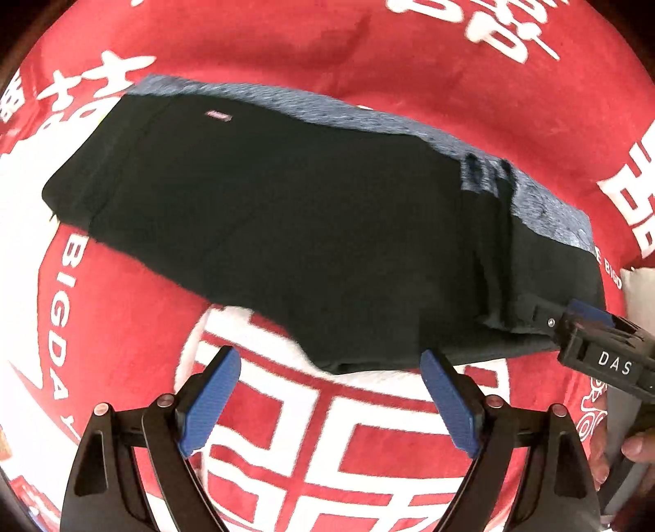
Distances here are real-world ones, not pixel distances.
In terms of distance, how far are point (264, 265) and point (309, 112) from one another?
14.6cm

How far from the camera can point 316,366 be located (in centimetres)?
15.2

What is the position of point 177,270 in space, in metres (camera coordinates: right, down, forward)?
(-0.107, -0.004, 0.158)

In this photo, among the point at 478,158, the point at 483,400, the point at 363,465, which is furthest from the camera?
the point at 478,158

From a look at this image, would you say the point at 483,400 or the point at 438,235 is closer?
the point at 483,400

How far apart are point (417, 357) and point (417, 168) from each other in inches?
5.63

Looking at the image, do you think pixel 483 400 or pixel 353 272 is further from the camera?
pixel 353 272

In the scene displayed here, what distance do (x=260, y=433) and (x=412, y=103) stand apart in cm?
34.0

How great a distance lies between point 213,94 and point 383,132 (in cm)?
16.0

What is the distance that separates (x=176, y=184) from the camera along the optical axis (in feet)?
0.531

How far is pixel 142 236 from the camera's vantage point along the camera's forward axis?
0.507 ft

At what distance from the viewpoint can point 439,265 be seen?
6.48 inches

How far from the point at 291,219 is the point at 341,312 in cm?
6.9

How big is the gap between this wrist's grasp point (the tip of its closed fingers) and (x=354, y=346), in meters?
0.027

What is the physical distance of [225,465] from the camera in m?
0.143

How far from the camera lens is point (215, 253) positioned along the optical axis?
0.159 metres

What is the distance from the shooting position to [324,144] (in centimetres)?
18.6

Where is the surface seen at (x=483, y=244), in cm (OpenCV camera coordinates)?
(11.7, -2.4, 16.8)

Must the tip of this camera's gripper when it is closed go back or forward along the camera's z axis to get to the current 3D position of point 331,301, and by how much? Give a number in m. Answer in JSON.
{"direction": "forward", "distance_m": 0.026}

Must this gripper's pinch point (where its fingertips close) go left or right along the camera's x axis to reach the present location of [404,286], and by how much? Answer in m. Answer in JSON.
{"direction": "right", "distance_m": 0.048}

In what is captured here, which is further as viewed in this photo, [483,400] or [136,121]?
[136,121]

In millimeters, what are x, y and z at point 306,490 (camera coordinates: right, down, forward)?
(-17, 155, 137)

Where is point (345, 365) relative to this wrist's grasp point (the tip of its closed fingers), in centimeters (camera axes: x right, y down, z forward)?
(1.0, 2.1, 2.5)

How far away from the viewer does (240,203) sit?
0.165m

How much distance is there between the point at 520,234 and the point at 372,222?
4.95 inches

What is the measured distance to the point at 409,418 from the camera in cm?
15.3

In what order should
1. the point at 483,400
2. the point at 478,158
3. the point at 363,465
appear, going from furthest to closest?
the point at 478,158
the point at 363,465
the point at 483,400
